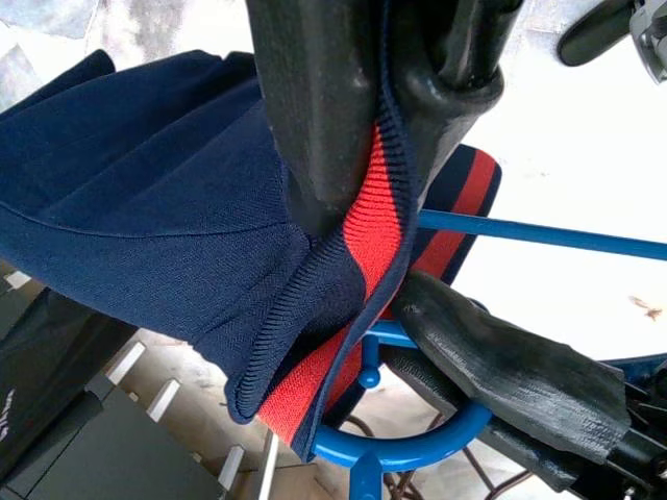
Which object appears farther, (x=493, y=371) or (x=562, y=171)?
(x=562, y=171)

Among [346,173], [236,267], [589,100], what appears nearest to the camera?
[346,173]

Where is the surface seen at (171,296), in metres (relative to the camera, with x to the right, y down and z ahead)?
(-0.047, 0.012, 0.121)

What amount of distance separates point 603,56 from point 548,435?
816 mm

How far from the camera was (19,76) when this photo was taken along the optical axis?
91.9cm

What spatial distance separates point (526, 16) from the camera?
702 millimetres

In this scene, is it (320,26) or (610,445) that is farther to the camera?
(610,445)

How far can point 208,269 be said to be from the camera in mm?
116

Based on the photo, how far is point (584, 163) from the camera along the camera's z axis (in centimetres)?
80.1

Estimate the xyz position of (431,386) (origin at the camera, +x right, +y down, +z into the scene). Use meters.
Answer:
(0.034, 0.046, 0.144)

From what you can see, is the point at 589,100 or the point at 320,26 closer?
the point at 320,26

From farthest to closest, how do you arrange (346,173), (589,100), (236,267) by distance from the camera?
(589,100)
(236,267)
(346,173)

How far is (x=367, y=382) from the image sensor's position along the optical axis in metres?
0.13

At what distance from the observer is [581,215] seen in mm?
848

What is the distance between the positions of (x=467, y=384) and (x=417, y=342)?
0.065 ft

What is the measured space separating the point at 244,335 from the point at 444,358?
0.201 feet

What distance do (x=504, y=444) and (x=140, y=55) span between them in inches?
38.13

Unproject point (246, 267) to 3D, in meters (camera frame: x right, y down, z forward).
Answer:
(-0.023, 0.003, 0.112)

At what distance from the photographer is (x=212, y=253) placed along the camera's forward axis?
0.379 feet

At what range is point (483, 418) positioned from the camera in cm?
13.2

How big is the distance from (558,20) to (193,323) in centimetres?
82.3

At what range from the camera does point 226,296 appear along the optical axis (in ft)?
0.37

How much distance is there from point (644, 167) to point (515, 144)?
0.803ft
